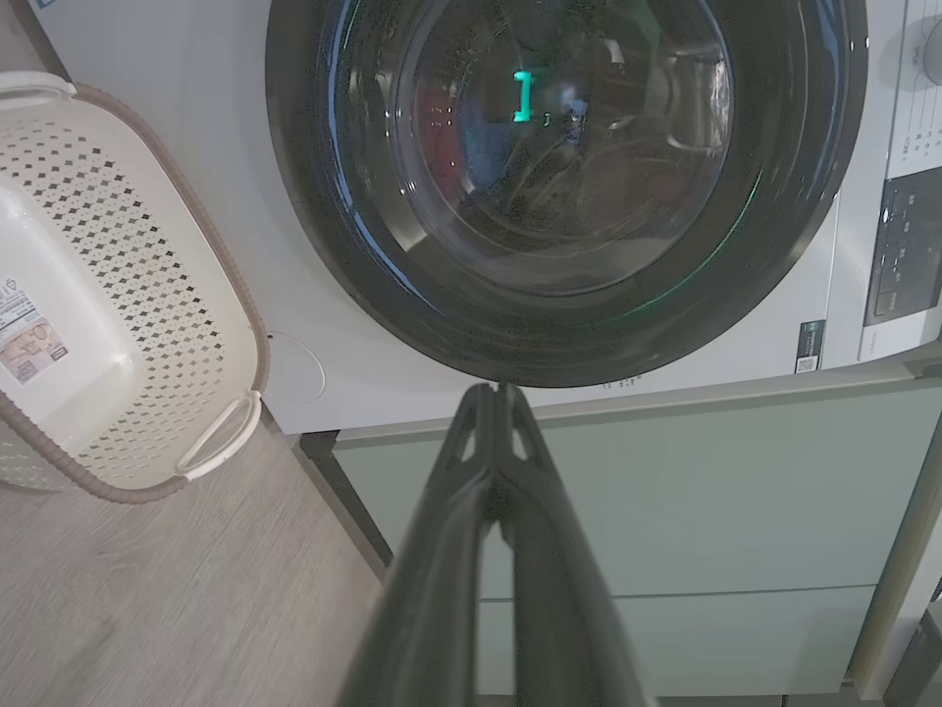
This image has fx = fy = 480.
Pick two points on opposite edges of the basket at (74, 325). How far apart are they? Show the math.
True size ~ 28.7 cm
Edge pixels: (74, 86), (74, 485)
Apparent size = 485 - 86 = 399 px
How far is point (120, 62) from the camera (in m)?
0.44
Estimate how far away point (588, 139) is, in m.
0.44
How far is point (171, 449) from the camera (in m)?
0.43
